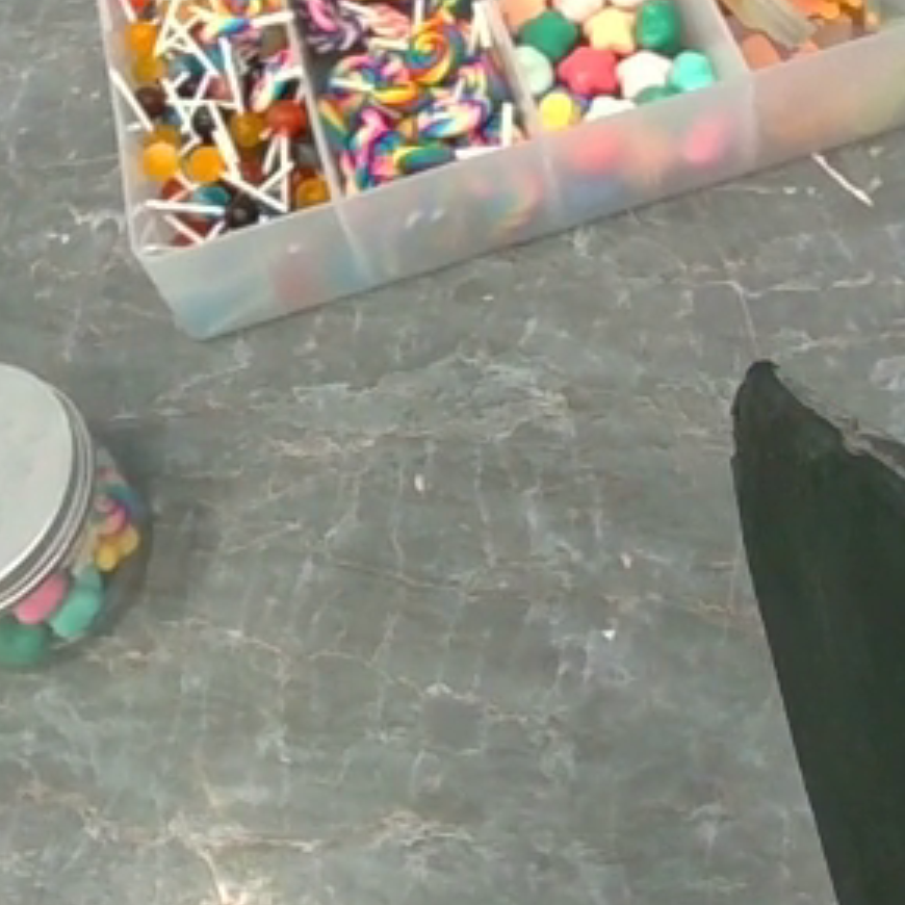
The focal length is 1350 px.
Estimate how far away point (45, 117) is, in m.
0.585
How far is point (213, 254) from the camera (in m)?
0.459
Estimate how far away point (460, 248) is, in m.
0.489
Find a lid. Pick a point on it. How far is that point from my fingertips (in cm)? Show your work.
Where the fingertips would meet: pixel (347, 406), depth ≈ 15.0 cm
Lid: pixel (32, 450), depth ≈ 41.0 cm
Forward = object depth - fingertip depth = 41.0 - 15.0 = 26.0 cm
Right of the fingertips ≈ -9.8 cm
Down from the fingertips ≈ 4.3 cm
Distance = √(forward² + right² + down²) = √(26.0² + (-9.8)² + 4.3²) = 28.1 cm
